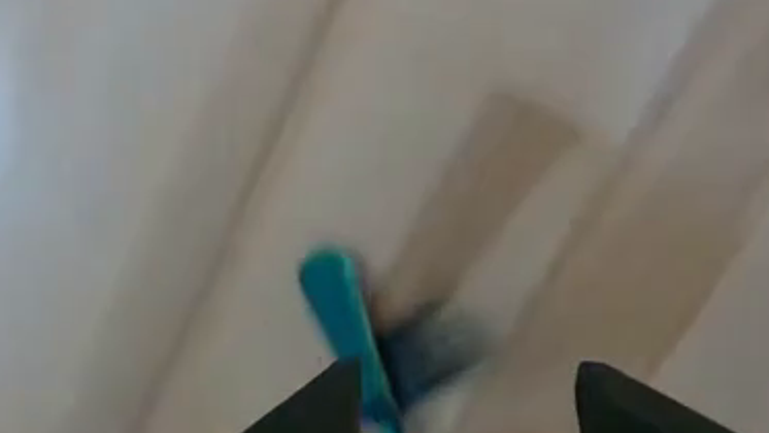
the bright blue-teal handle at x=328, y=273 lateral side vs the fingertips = Left.
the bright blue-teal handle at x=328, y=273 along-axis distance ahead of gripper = 11.2 cm.
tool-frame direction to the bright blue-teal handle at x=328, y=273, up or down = Down.
